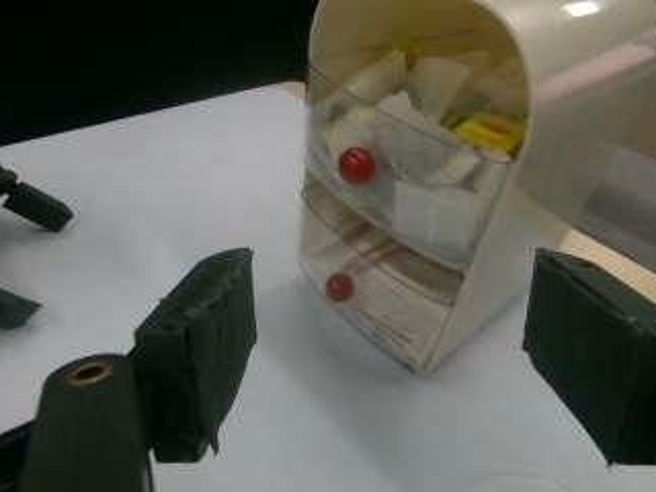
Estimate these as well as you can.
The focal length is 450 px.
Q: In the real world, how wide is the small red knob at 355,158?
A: About 0.017 metres, judging by the image.
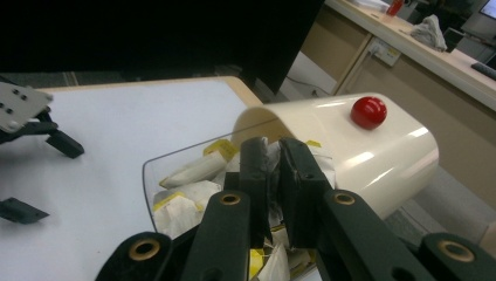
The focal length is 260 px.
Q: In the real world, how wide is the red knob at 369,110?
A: About 0.027 metres, judging by the image.
